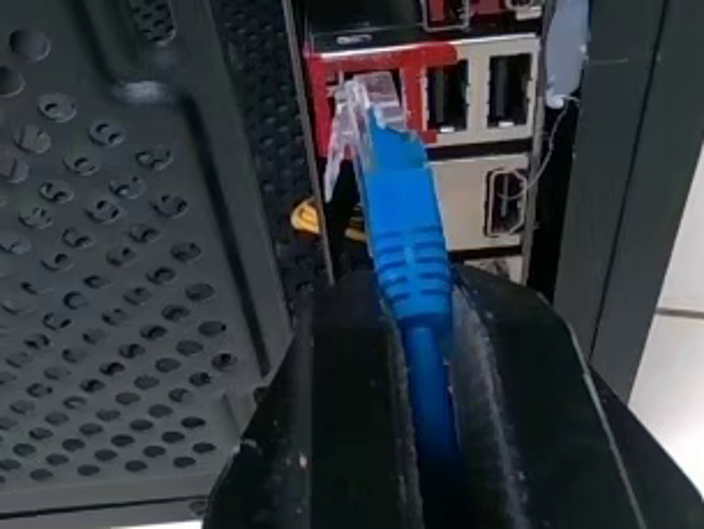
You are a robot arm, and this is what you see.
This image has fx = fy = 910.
the port seen at (342, 88) camera distance: 127 mm.
the spot at (208, 21) depth (from camera): 115 mm.
the spot at (455, 181) to the spot at (409, 336) depth separation: 53 mm.
spatial distance the spot at (28, 386) to the port seen at (342, 88): 89 mm.
